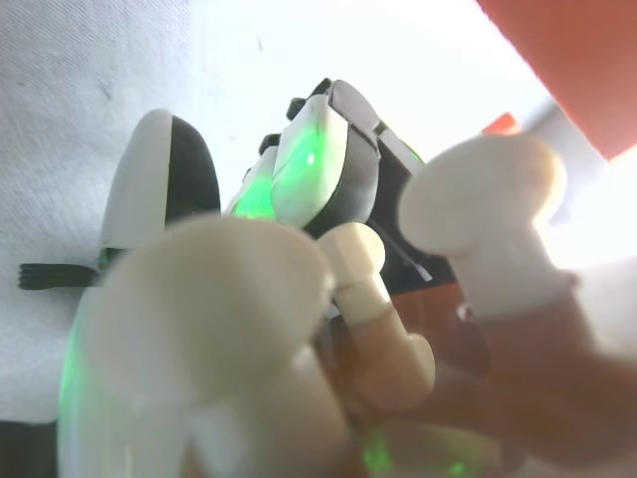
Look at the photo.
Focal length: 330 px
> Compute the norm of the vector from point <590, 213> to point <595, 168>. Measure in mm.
54 mm
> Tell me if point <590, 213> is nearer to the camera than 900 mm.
yes
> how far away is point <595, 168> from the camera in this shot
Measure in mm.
366 mm
